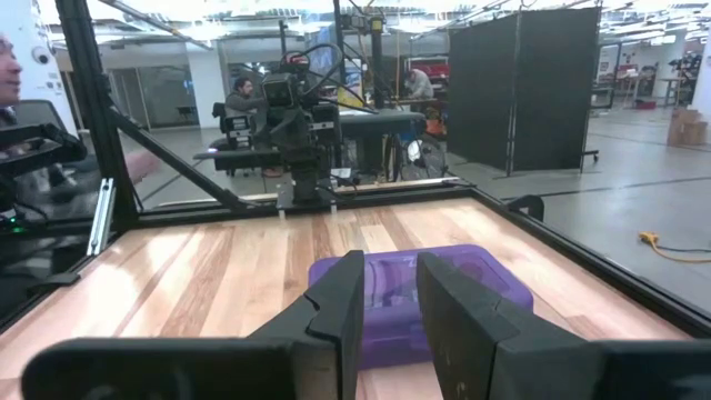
Which has more distance from the camera: the spot at (504, 256) or the spot at (461, 149)?
Answer: The spot at (461, 149).
